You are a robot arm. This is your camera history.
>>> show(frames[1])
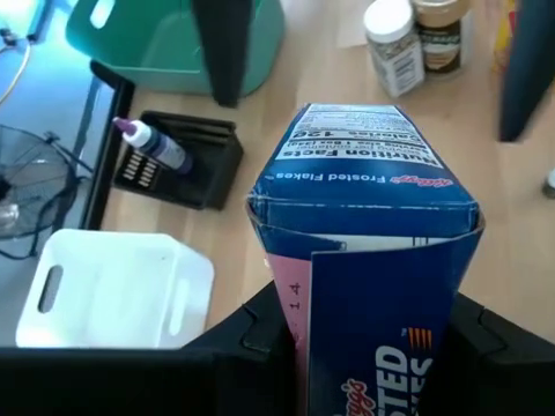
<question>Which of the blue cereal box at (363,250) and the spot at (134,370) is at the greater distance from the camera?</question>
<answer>The blue cereal box at (363,250)</answer>
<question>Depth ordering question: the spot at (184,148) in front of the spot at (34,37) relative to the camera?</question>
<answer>Yes</answer>
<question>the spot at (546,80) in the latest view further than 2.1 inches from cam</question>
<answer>Yes</answer>
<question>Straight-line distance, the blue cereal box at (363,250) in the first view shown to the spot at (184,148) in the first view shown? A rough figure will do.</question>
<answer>20 inches</answer>
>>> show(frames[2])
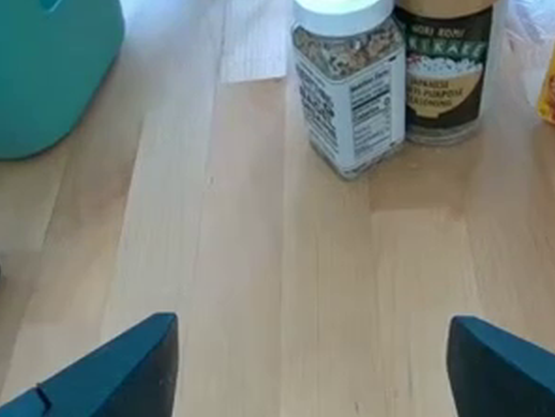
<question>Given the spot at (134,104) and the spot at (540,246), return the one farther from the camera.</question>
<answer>The spot at (134,104)</answer>
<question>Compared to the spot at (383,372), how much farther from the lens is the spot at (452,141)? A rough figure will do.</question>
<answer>3 inches</answer>
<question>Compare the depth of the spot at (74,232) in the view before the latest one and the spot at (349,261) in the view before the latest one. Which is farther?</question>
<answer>The spot at (74,232) in the view before the latest one</answer>
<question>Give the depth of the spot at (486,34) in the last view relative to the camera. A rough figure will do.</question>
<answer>11 inches</answer>
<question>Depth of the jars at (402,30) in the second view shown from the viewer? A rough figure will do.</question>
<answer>11 inches</answer>
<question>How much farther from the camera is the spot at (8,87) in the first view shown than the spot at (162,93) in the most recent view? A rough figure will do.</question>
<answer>82 inches</answer>
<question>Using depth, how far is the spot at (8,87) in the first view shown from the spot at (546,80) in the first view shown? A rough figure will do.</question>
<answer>121 inches</answer>
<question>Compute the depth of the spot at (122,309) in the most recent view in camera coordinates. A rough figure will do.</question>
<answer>12 inches</answer>
